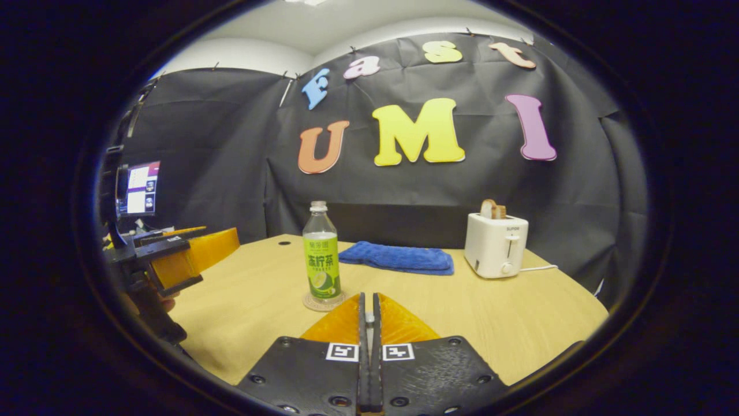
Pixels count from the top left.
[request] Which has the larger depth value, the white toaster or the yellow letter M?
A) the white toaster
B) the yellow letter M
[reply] B
